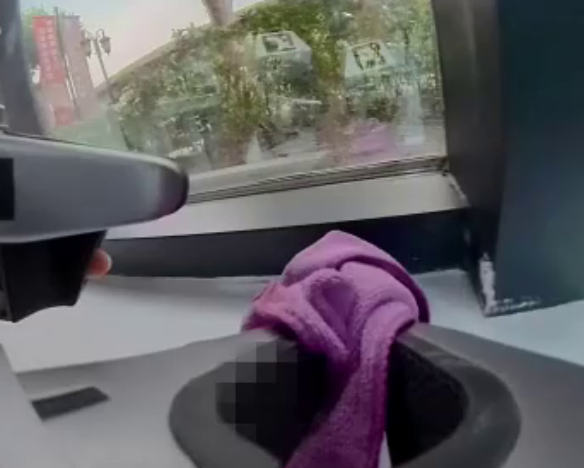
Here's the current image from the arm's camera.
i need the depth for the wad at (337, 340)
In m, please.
0.089 m from the camera.
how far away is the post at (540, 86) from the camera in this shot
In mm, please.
About 57 mm.
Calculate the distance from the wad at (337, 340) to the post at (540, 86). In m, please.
Close to 0.122 m.
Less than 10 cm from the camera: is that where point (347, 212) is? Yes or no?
no
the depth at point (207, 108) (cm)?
I'd say 26.3 cm.
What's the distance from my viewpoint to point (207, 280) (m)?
Point (207, 280) sits about 0.251 m away.
